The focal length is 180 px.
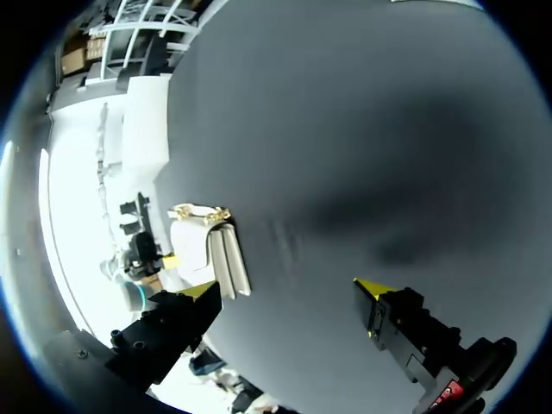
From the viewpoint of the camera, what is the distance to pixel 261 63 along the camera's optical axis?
6.55 inches

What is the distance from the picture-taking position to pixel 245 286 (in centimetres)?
26.5

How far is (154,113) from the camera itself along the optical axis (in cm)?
37.2

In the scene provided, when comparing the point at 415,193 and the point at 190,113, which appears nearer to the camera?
the point at 415,193

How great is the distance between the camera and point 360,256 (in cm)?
15.2

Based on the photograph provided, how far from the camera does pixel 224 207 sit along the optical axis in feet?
0.894

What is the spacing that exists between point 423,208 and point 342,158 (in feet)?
0.255

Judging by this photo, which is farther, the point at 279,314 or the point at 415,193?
the point at 279,314

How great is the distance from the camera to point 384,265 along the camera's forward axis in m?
0.138

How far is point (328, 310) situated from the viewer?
0.187 m

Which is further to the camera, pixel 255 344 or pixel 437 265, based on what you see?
pixel 255 344

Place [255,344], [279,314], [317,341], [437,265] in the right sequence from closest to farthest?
[437,265]
[317,341]
[279,314]
[255,344]

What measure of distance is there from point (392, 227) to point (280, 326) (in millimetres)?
234

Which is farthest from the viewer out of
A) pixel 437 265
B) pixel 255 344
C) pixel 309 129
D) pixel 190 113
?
pixel 255 344

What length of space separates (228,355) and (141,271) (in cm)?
52.7

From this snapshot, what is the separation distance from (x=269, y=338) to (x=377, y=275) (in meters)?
0.262

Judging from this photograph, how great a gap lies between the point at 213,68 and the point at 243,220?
275 mm

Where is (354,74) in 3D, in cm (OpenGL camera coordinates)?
(5.8, 11.7, -11.3)

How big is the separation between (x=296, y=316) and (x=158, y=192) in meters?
0.678

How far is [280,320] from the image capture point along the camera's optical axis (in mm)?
251

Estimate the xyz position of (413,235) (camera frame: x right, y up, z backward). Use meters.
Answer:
(0.100, -0.017, -0.117)

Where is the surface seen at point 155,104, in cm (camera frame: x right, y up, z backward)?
(-38.6, 32.5, -36.7)

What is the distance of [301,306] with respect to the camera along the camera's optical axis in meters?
0.214
